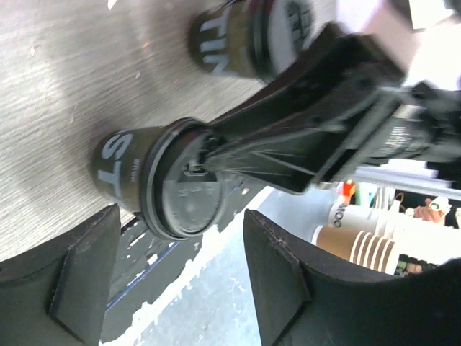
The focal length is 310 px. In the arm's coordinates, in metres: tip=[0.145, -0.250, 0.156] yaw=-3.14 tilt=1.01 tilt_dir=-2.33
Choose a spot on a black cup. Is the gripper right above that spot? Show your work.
Black cup: at (250, 35)
Where the gripper would land: (46, 171)
Gap right in the picture: about 0.137 m
Gap up in the picture: about 0.108 m
Picture right, in the arm's axes = (cos(yaw), sin(yaw)) = (cos(-3.14), sin(-3.14)) = (-1.000, -0.002)
Picture up, in the arm's axes = (-sin(yaw), cos(yaw)) = (0.002, -1.000)
Move = gap right * picture right + gap up * picture up = 0.137 * (-1.000, -0.002) + 0.108 * (0.002, -1.000) = (-0.137, -0.108) m
Goal = tip + move = (0.145, -0.250) + (-0.137, -0.108) = (0.008, -0.358) m
Distance to move = sqrt((-0.137)^2 + (-0.108)^2) = 0.174 m
Lined up (within 0.02 m)? 0.174 >= 0.02, so no
